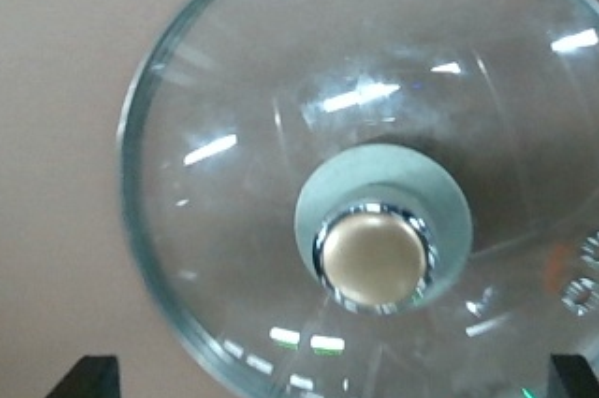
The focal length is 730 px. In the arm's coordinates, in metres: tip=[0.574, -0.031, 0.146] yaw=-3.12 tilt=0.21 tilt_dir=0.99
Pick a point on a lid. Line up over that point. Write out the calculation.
Lid: at (399, 165)
Spot straight below the gripper: (384, 204)
Gap right in the image ≈ 0.003 m
Gap up in the image ≈ 0.006 m
Image right, in the arm's axes = (cos(yaw), sin(yaw)) = (cos(-3.12), sin(-3.12)) = (-1.000, -0.022)
Image up, in the arm's axes = (-sin(yaw), cos(yaw)) = (0.022, -1.000)
Move = gap right * image right + gap up * image up = 0.003 * (-1.000, -0.022) + 0.006 * (0.022, -1.000) = (-0.003, -0.006) m
Goal = tip + move = (0.574, -0.031) + (-0.003, -0.006) = (0.571, -0.037) m
Length of the move = sqrt((-0.003)^2 + (-0.006)^2) = 0.007 m
Lined up to begin with (within 0.02 m)? 0.007 < 0.02, so yes
